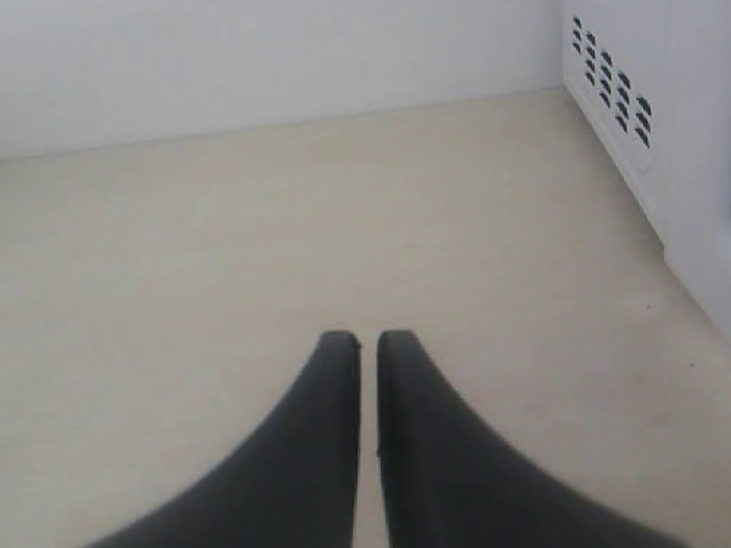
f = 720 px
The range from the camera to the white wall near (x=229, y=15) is 0.584 m.
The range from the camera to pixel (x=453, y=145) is 0.577 m.
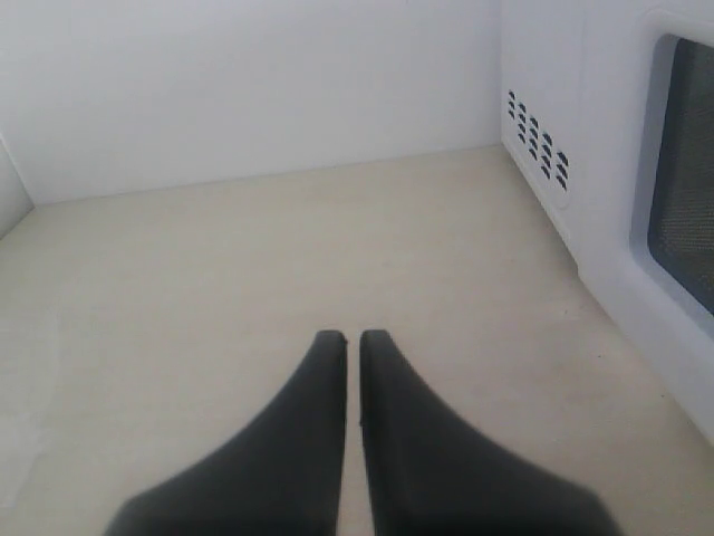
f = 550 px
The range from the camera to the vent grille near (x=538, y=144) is 0.487 m.
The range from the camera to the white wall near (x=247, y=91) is 0.599 m.
